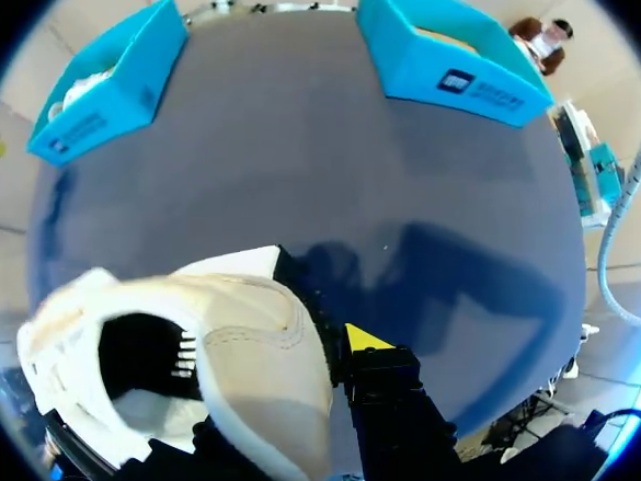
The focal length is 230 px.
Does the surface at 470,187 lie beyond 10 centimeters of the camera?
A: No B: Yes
B
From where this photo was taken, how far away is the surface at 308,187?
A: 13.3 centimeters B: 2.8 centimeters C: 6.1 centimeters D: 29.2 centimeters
D
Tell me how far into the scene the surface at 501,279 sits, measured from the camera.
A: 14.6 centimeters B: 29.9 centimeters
B
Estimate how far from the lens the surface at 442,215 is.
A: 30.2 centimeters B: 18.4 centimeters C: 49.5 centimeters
A
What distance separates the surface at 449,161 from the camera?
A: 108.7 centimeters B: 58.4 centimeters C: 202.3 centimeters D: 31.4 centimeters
D
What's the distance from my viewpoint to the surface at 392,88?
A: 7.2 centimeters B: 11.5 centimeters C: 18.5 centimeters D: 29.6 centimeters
D
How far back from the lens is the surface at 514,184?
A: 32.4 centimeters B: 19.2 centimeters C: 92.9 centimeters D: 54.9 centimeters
A
